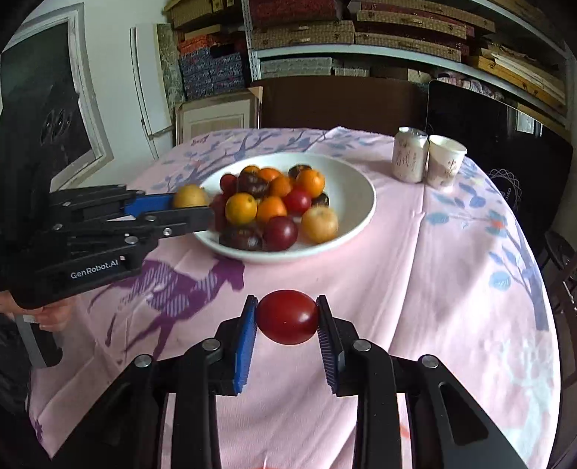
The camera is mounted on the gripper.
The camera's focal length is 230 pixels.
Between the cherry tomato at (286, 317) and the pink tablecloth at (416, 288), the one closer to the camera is the cherry tomato.
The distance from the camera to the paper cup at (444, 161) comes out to 30.3 centimeters.
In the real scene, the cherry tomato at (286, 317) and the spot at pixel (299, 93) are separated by 122.2 centimeters, point to point.
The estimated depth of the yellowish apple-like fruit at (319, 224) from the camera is 24.5 centimeters.
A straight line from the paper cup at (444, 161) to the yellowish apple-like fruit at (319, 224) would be 25.7 centimeters long.
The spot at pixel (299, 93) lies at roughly 104.5 centimeters from the camera.
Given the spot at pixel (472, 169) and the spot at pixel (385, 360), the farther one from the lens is the spot at pixel (472, 169).
